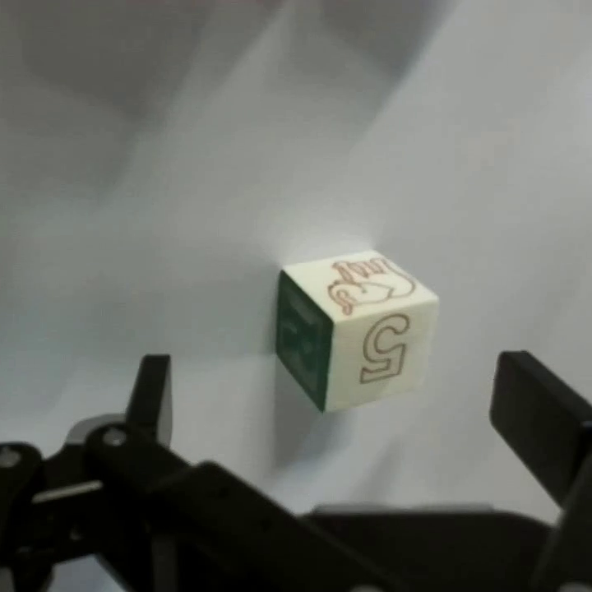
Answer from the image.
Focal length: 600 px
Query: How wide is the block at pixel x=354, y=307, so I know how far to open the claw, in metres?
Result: Somewhere near 0.045 m.
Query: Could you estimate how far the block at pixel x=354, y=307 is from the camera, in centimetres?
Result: 14.8 cm.
